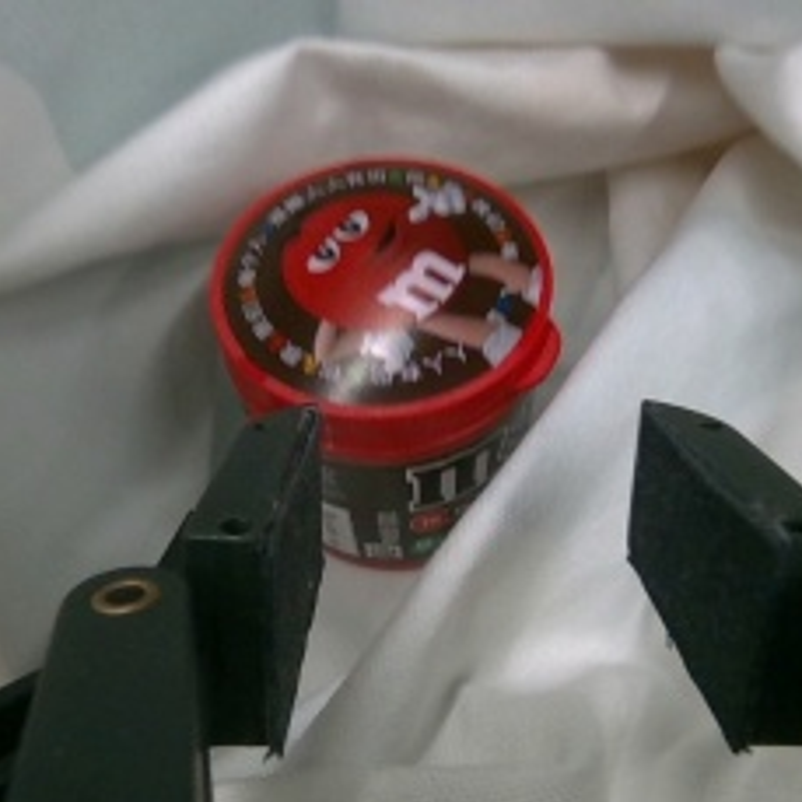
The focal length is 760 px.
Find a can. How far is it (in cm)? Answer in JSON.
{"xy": [379, 288], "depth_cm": 13.6}
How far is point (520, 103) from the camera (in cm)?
20.4
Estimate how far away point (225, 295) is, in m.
0.139
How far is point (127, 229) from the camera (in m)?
0.170
